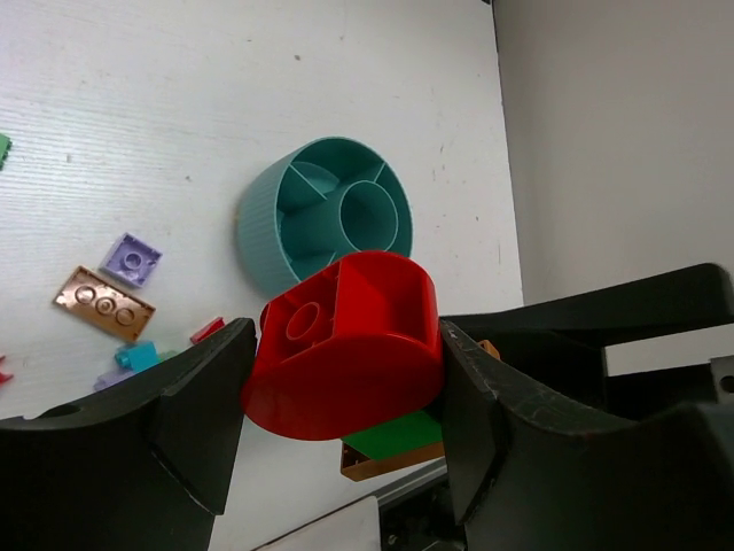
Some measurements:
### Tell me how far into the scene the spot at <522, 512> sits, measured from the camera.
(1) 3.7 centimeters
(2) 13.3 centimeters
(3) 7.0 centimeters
(3)

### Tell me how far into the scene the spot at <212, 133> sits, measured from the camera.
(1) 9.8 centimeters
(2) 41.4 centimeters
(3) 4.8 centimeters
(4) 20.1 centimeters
(2)

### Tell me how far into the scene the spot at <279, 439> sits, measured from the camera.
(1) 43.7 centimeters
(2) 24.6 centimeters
(1)

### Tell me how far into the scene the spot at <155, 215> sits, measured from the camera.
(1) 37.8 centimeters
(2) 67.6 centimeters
(1)

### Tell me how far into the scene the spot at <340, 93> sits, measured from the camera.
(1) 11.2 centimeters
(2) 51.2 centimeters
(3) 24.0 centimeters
(2)

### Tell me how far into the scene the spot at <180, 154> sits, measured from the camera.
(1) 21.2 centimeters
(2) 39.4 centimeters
(2)

